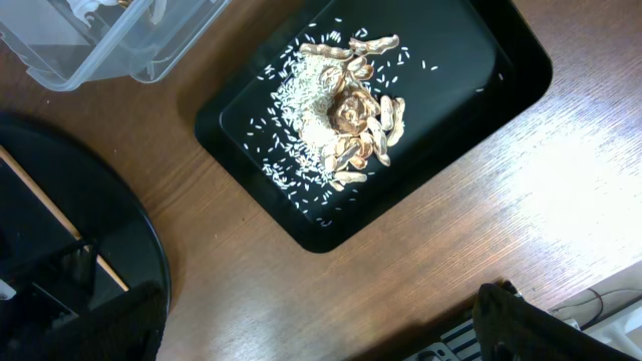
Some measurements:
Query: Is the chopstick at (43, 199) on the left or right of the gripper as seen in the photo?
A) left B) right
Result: A
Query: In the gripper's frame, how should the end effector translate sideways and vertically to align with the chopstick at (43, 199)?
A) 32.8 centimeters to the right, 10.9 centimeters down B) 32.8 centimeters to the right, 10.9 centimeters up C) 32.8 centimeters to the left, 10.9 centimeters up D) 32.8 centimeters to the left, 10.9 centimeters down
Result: D
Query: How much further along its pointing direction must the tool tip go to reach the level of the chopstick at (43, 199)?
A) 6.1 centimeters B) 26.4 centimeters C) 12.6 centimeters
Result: B
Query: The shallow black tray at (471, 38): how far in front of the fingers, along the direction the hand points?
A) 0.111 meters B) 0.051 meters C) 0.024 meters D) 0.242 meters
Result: D
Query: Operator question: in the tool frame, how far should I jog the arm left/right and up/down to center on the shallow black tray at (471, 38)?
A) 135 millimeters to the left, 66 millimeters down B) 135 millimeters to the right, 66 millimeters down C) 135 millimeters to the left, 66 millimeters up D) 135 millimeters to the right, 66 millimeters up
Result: D
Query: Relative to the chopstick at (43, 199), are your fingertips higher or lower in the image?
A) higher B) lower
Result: B
